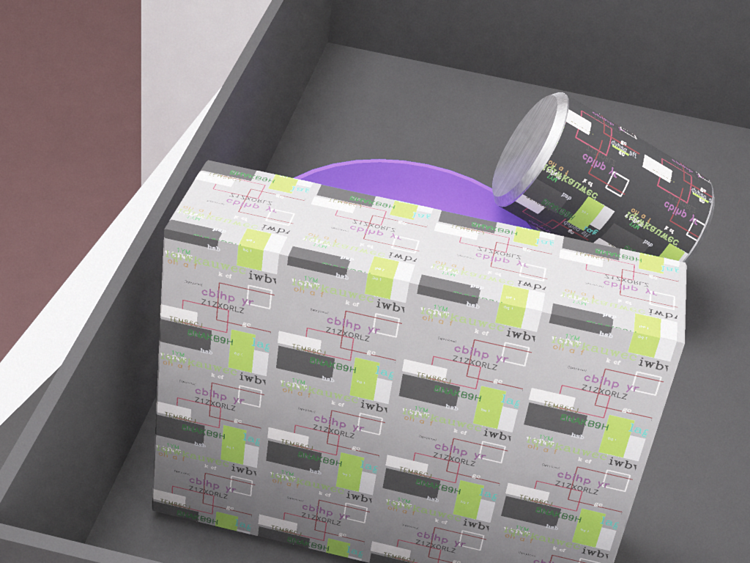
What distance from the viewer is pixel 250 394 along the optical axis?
61.8 centimetres

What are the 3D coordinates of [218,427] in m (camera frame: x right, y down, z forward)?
(-0.072, 0.067, 0.633)

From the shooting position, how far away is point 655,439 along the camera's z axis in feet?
2.472

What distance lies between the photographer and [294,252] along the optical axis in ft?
1.885

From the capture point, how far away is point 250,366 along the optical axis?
0.609 metres

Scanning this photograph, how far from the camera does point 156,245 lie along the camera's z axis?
669 mm

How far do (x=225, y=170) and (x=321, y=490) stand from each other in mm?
154

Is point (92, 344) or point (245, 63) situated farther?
point (245, 63)

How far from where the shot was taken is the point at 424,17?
1.009 meters

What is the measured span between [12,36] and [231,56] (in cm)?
99.1

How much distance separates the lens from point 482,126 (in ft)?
3.195

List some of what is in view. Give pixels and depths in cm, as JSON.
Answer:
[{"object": "can", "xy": [600, 183], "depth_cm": 76.5}]

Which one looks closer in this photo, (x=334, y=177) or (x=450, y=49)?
(x=334, y=177)

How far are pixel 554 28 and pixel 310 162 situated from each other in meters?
0.214

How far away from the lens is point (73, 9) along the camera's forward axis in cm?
285.5

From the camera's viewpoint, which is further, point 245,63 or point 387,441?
point 245,63

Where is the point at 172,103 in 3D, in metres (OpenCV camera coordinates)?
(-0.310, -0.272, 2.115)

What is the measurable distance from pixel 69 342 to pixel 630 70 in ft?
1.521
